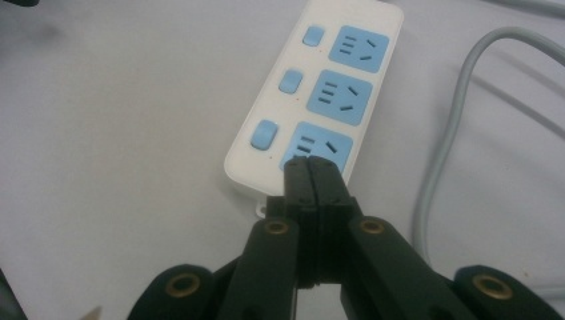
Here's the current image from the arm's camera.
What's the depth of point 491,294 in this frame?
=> Around 5.3 cm.
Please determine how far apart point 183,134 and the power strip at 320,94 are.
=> Around 10.0 cm.
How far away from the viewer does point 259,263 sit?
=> Around 6.0 cm.
